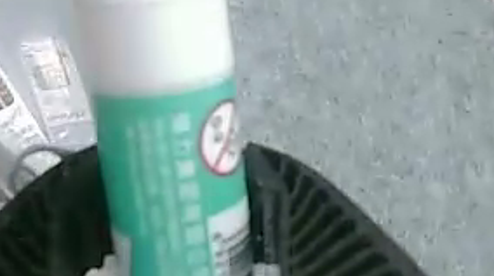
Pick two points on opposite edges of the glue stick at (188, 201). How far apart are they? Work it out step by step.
Real span ≈ 2.1 cm
Edge pixels: (109, 211), (246, 195)
Span in pixels = sqrt((246 - 109)^2 + (211 - 195)^2) = 138 px
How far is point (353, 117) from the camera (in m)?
0.410
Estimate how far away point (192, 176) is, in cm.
11.5
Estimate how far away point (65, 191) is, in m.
0.118
